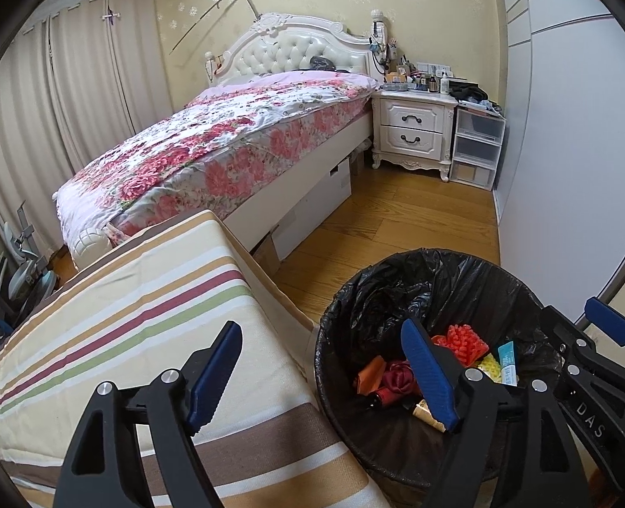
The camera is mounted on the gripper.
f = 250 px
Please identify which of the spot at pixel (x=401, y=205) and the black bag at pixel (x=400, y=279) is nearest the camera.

The black bag at pixel (x=400, y=279).

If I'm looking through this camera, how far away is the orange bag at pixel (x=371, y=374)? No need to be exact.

267 mm.

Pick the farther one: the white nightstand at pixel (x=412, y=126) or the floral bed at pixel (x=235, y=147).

The white nightstand.

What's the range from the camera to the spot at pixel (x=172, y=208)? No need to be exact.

526 mm.

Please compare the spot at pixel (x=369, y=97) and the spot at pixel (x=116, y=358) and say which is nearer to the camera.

The spot at pixel (x=116, y=358).

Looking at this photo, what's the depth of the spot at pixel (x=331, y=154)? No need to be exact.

1156 mm.

